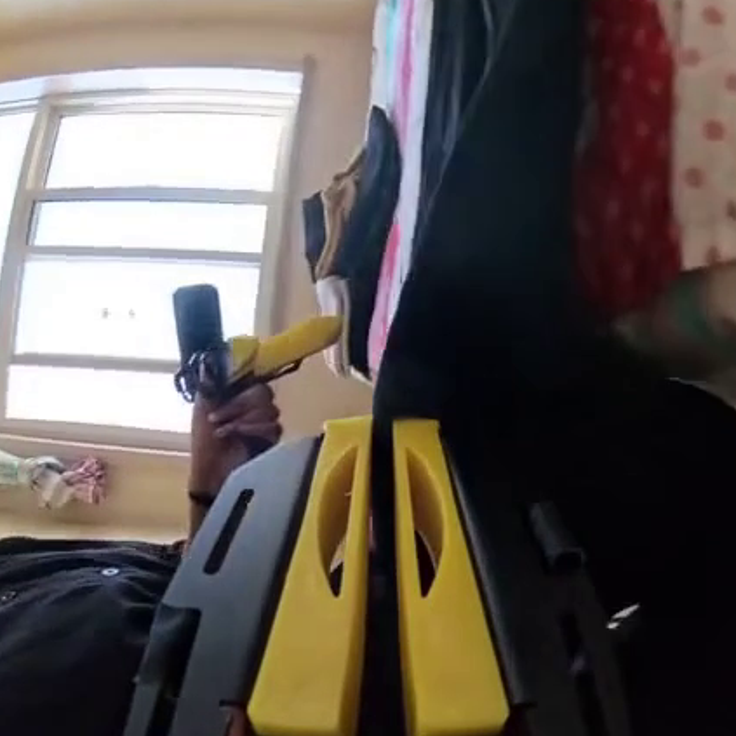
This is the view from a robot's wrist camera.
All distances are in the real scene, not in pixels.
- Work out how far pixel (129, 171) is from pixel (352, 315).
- 1.84 m
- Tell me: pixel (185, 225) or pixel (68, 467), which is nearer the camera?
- Pixel (68, 467)
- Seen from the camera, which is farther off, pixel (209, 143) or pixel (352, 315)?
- Pixel (209, 143)
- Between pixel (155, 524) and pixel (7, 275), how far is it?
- 1.51 m
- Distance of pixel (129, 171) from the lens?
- 2.25 m
